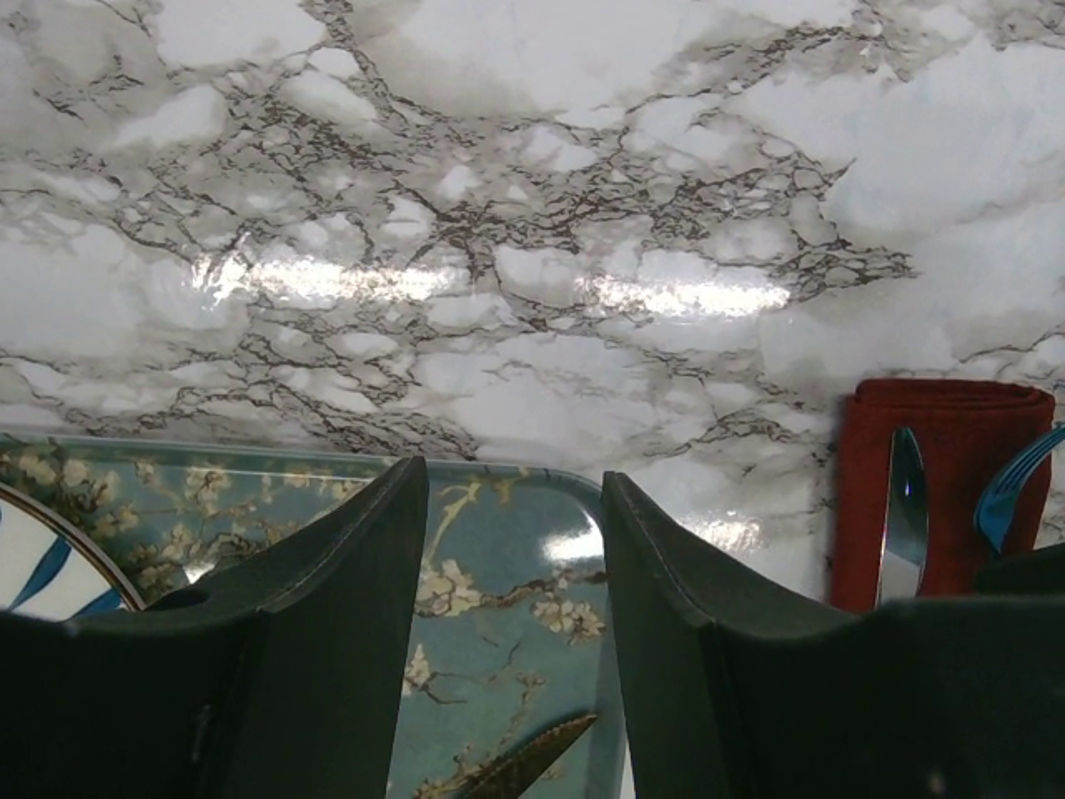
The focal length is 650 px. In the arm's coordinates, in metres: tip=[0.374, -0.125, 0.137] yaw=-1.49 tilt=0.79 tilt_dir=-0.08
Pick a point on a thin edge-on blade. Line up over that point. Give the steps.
Thin edge-on blade: at (523, 761)
Where the gripper would land: (475, 426)
Gap right in the picture ~ 0.019 m
Gap up in the picture ~ -0.147 m
Picture right, in the arm's axes = (cos(yaw), sin(yaw)) = (cos(-1.49), sin(-1.49)) = (0.081, -0.997)
Picture up, in the arm's axes = (-sin(yaw), cos(yaw)) = (0.997, 0.081)
Move = gap right * picture right + gap up * picture up = 0.019 * (0.081, -0.997) + (-0.147) * (0.997, 0.081) = (-0.145, -0.031) m
New position = tip + move = (0.374, -0.125) + (-0.145, -0.031) = (0.229, -0.156) m
Length of the move = sqrt((-0.145)**2 + (-0.031)**2) = 0.148 m
Lined up to begin with (within 0.02 m)? 0.148 >= 0.02, so no
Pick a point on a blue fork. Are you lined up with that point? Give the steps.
Blue fork: at (995, 506)
Where the gripper would land: (475, 426)
Gap right in the picture ~ 0.221 m
Gap up in the picture ~ -0.036 m
Picture right, in the arm's axes = (cos(yaw), sin(yaw)) = (cos(-1.49), sin(-1.49)) = (0.081, -0.997)
Picture up, in the arm's axes = (-sin(yaw), cos(yaw)) = (0.997, 0.081)
Move = gap right * picture right + gap up * picture up = 0.221 * (0.081, -0.997) + (-0.036) * (0.997, 0.081) = (-0.018, -0.223) m
New position = tip + move = (0.374, -0.125) + (-0.018, -0.223) = (0.356, -0.348) m
Length of the move = sqrt((-0.018)**2 + (-0.223)**2) = 0.224 m
Lined up (within 0.02 m)? 0.224 >= 0.02, so no
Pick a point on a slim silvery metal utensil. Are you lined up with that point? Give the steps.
Slim silvery metal utensil: at (904, 548)
Where the gripper would land: (475, 426)
Gap right in the picture ~ 0.183 m
Gap up in the picture ~ -0.054 m
Picture right, in the arm's axes = (cos(yaw), sin(yaw)) = (cos(-1.49), sin(-1.49)) = (0.081, -0.997)
Picture up, in the arm's axes = (-sin(yaw), cos(yaw)) = (0.997, 0.081)
Move = gap right * picture right + gap up * picture up = 0.183 * (0.081, -0.997) + (-0.054) * (0.997, 0.081) = (-0.039, -0.187) m
New position = tip + move = (0.374, -0.125) + (-0.039, -0.187) = (0.335, -0.312) m
Length of the move = sqrt((-0.039)**2 + (-0.187)**2) = 0.191 m
Lined up (within 0.02 m)? 0.191 >= 0.02, so no
